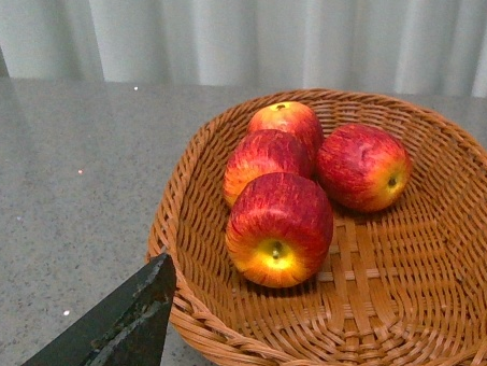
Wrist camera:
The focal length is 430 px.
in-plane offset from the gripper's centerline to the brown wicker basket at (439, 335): 7 centimeters to the right, 14 centimeters down
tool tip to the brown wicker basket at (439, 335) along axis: 9 centimeters
